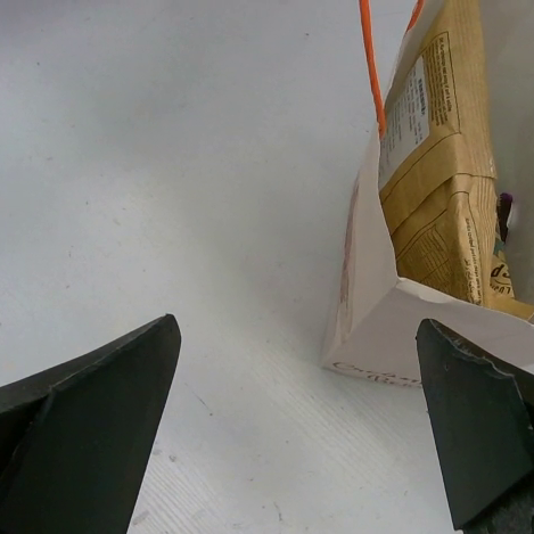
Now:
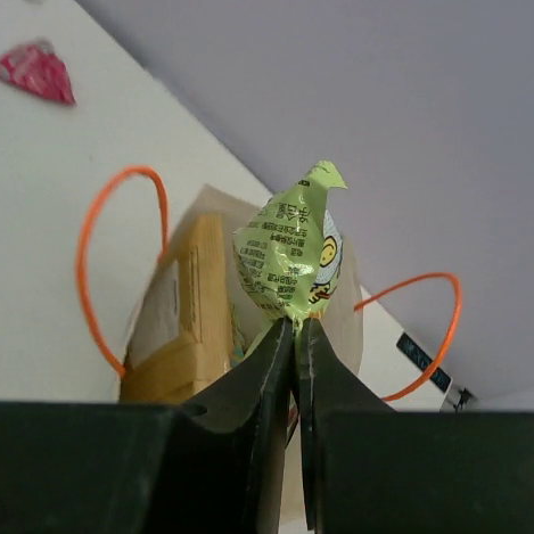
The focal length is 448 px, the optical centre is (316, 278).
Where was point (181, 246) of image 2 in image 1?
[426, 39]
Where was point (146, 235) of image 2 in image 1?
[364, 108]
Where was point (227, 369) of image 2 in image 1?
[492, 165]
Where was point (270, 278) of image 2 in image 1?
moved
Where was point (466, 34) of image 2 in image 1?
out of view
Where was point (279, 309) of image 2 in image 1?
moved
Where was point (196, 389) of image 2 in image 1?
[456, 186]
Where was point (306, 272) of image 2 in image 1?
moved
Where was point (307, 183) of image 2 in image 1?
moved
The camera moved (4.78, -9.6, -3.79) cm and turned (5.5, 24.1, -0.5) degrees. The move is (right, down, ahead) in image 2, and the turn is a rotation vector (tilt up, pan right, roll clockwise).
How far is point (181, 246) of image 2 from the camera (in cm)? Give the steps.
Match in image 1: (426, 39)
Lens distortion: small
Corrected for the turn = (426, 39) rotated by (-5.5, -24.1, 0.5) degrees = (236, 95)
Disparity in y = 95 - 246 = -151 px
Pixels from centre = 95 - 278 = -183 px
Depth = (focal length · move down - pixels from centre · move ahead) / disparity = (448 · (-9.6) - (-183) · (-3.79)) / (-151) = (-4300.8 - 693.57) / (-151) = -4994.37 / (-151) = 33.1 cm
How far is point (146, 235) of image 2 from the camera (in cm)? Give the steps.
Match in image 1: (364, 108)
Lens distortion: small
Corrected for the turn = (364, 108) rotated by (-5.5, -24.1, 0.5) degrees = (173, 149)
Disparity in y = 149 - 235 = -86 px
Pixels from centre = 149 - 278 = -129 px
Depth = (focal length · move down - pixels from centre · move ahead) / disparity = (448 · (-9.6) - (-129) · (-3.79)) / (-86) = (-4300.8 - 488.91) / (-86) = -4789.71 / (-86) = 55.7 cm
